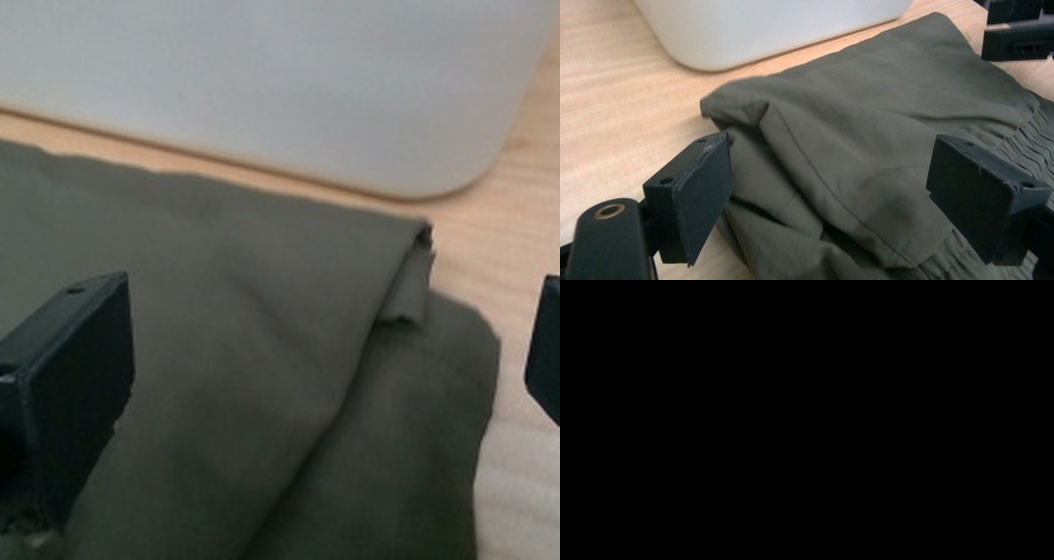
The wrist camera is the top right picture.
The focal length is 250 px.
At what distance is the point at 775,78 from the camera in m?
0.14

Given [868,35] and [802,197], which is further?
[868,35]

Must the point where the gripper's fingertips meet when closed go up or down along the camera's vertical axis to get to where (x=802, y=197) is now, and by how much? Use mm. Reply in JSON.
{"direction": "down", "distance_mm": 19}

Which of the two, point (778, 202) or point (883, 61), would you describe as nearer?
point (778, 202)

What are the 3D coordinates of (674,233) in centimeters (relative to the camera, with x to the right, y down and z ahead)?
(-3.5, 2.5, 6.6)

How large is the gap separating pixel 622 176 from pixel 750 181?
0.08 m

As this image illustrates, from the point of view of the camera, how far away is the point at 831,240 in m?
0.12

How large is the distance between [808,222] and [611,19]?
211 millimetres

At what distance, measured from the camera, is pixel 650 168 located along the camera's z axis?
13.9 centimetres

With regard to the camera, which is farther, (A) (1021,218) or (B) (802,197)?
(B) (802,197)

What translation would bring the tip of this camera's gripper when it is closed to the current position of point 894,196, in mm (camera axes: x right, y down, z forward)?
(32, 19, 5)

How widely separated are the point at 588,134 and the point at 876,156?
163 millimetres

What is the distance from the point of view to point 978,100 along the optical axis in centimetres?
20.2

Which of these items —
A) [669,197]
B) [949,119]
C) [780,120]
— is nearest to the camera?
[669,197]

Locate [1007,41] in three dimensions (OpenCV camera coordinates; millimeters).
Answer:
(145, -72, 182)

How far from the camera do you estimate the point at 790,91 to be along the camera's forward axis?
0.459 ft

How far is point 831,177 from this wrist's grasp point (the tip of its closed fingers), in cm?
1.9

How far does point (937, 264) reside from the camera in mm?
123

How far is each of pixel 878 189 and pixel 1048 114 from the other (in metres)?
0.20

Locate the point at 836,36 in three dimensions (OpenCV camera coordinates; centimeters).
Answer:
(2.8, -9.8, 23.9)

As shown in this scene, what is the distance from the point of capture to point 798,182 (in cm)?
11.3

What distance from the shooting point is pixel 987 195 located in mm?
71

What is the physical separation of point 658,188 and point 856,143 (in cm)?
10.5

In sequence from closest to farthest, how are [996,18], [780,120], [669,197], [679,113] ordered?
1. [669,197]
2. [780,120]
3. [679,113]
4. [996,18]

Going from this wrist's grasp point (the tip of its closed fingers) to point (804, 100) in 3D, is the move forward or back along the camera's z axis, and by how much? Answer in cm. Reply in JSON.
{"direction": "forward", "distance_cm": 2.8}

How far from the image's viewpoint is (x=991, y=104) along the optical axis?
0.20 metres

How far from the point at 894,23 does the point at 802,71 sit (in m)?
0.17
